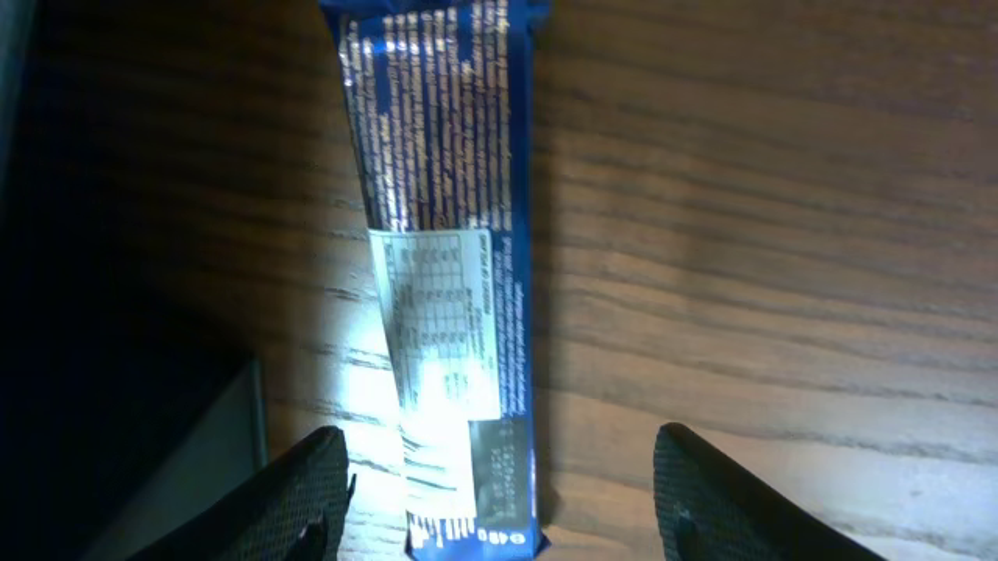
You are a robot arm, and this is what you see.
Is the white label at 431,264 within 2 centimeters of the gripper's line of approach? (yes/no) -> No.
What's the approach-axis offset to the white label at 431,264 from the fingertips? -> 0.6 inches.
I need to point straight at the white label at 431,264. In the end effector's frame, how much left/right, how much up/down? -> 0.5 inches left, then 1.4 inches up.
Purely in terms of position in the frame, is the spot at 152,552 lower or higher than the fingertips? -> Lower.
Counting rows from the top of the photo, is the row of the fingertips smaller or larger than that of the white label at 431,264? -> Larger.
